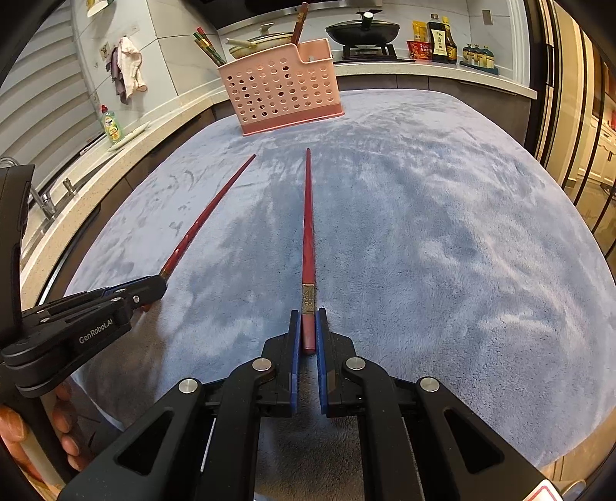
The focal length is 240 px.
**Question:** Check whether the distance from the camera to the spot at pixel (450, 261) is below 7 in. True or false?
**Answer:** True.

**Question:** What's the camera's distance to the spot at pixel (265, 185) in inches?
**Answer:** 9.3 in.

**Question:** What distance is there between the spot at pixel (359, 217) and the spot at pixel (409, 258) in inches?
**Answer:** 2.1 in.

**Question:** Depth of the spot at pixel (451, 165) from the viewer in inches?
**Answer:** 7.7 in.

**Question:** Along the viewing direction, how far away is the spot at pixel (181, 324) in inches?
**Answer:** 5.7 in.

